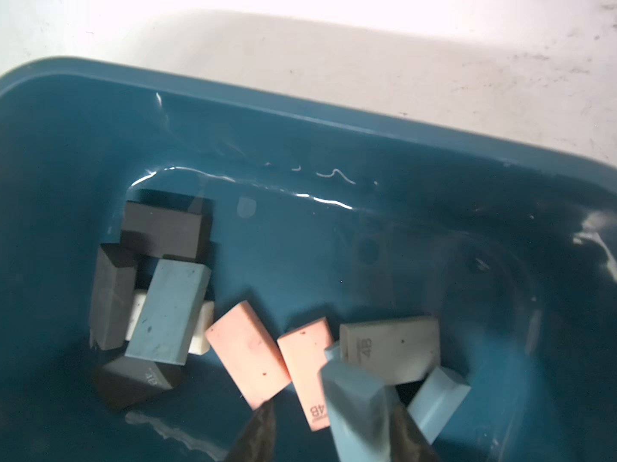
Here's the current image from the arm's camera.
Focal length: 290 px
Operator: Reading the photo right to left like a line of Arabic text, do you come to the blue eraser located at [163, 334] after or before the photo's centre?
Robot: After
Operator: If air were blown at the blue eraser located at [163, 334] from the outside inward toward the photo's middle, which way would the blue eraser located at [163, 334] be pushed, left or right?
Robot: Right
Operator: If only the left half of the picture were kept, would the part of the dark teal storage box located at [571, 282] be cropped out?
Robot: Yes
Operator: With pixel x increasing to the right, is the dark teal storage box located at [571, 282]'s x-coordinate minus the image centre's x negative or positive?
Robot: Positive
